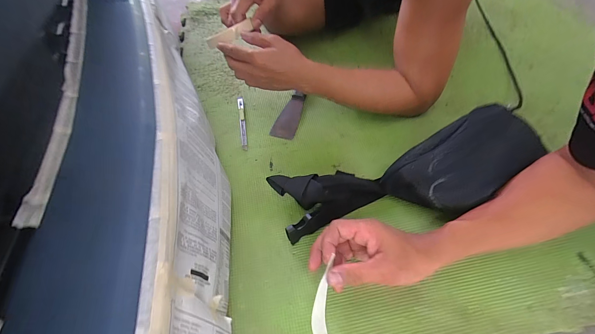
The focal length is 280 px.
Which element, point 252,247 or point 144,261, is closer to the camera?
point 144,261

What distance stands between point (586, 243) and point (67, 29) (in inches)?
30.48

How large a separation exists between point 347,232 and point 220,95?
42.6cm

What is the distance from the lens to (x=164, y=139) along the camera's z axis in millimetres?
299

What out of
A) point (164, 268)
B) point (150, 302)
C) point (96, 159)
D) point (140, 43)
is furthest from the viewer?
point (140, 43)

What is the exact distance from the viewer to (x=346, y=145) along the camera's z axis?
1.624ft

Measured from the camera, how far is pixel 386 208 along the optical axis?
432 mm

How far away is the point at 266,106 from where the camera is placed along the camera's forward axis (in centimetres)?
58.0

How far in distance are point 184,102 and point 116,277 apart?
262 mm

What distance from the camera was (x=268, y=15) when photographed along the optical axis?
0.516m

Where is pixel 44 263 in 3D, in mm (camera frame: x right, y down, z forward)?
(-179, 69, 197)

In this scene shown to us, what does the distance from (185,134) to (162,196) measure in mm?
110

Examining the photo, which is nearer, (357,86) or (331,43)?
(357,86)

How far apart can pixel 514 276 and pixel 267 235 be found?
13.30 inches

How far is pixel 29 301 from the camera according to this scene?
186 mm

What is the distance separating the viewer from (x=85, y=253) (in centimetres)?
20.5

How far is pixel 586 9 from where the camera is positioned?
2.280 feet

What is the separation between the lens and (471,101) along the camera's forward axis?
1.859 feet

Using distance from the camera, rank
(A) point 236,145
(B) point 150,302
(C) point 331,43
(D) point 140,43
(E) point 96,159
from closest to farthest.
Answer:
(B) point 150,302 → (E) point 96,159 → (D) point 140,43 → (A) point 236,145 → (C) point 331,43

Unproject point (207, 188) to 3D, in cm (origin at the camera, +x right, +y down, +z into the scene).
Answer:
(-11.6, 2.8, 35.9)

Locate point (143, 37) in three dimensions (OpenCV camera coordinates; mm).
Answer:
(-227, -191, 410)

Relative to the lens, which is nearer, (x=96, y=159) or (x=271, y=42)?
(x=96, y=159)

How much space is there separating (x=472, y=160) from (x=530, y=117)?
0.258 meters
